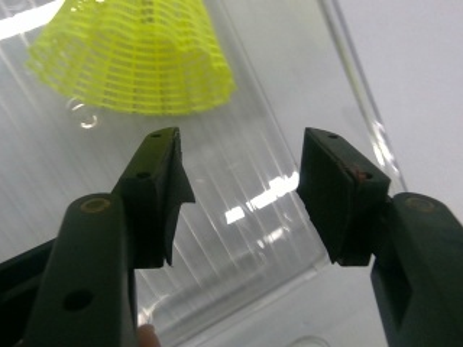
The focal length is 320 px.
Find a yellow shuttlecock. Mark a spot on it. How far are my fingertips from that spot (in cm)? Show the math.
Where the fingertips would meet: pixel (239, 160), depth ≈ 10.8 cm
Yellow shuttlecock: pixel (126, 54), depth ≈ 12.3 cm
Ahead = object depth − fingertip depth = 12.3 − 10.8 = 1.5 cm
Right of the fingertips ≈ -4.4 cm
Down from the fingertips ≈ -4.3 cm
Total distance = √(ahead² + right² + down²) = √(1.5² + (-4.4)² + (-4.3)²) = 6.3 cm
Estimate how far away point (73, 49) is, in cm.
12.2
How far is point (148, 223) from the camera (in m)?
0.08
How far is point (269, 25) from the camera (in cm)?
14.4
